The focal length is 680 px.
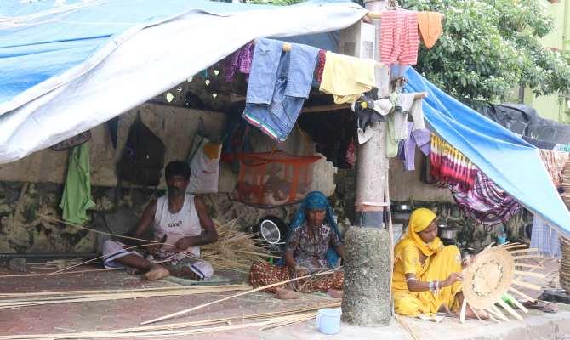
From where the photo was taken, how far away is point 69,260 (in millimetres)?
7207

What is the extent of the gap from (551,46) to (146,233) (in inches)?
548

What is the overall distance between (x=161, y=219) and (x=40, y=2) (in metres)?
2.49

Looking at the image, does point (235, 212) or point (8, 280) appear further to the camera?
point (235, 212)

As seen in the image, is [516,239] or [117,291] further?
[516,239]

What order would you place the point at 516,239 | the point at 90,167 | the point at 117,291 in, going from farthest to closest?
the point at 516,239 > the point at 90,167 > the point at 117,291

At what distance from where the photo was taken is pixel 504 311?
246 inches

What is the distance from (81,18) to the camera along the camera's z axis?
5.69 meters

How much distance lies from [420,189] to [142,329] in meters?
6.95

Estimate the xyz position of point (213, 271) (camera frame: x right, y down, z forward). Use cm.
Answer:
(-74, 105, 703)

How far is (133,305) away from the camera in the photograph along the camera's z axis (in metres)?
5.59

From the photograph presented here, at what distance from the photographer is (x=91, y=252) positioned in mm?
7465

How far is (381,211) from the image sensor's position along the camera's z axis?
541 centimetres

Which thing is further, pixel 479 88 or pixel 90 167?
pixel 479 88

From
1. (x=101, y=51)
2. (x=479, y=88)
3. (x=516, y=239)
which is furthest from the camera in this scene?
(x=516, y=239)

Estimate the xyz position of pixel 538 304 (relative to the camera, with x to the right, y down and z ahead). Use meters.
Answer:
(2.45, 1.31, 6.62)

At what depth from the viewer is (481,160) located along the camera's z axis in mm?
5785

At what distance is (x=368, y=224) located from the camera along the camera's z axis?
5375 millimetres

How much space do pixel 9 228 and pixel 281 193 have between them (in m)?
3.16

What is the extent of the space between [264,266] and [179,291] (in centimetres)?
90

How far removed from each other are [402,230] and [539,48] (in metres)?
4.97

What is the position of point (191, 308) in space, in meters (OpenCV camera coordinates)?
(-0.71, 1.07, 5.23)

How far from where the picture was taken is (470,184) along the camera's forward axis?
9.48 m
